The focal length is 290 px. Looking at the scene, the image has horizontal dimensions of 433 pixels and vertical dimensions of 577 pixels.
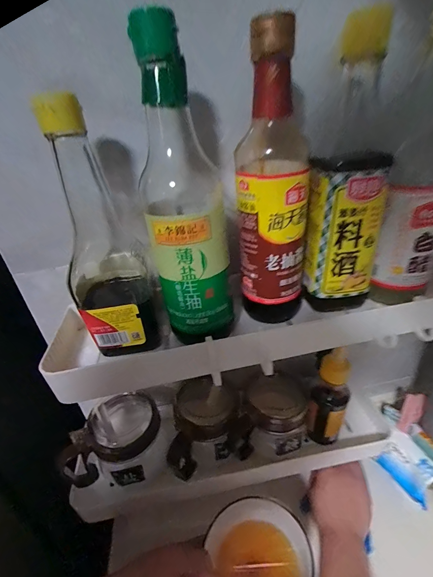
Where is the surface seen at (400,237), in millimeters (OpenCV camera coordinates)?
(169, -47, 265)

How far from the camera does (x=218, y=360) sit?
252 mm

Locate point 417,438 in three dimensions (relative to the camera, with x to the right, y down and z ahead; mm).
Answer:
(273, 204, 390)

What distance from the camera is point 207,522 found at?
0.406 meters

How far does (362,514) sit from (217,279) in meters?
0.371

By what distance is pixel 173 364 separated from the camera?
247mm

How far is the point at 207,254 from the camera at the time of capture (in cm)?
23.1

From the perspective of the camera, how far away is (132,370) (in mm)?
242

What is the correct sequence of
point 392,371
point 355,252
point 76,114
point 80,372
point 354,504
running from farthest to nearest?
point 392,371 → point 354,504 → point 355,252 → point 80,372 → point 76,114

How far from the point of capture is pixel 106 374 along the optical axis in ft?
0.785

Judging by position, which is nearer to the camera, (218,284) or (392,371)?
(218,284)

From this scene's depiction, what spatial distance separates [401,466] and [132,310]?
0.434 meters

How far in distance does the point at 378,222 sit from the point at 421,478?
36.1 cm

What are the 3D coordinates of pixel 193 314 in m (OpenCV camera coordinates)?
(-0.021, 0.023, 0.256)

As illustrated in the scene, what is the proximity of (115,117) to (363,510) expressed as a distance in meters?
0.538

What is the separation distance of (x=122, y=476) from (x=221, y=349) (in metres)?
0.202

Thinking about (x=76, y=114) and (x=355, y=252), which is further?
(x=355, y=252)

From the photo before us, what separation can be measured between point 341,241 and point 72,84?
0.230 meters

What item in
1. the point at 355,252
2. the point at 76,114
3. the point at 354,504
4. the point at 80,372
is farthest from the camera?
the point at 354,504

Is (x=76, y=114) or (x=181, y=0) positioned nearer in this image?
(x=76, y=114)

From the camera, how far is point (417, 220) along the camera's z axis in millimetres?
253

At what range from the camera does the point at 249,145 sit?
0.797 feet

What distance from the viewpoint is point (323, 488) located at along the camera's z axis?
37.8 centimetres
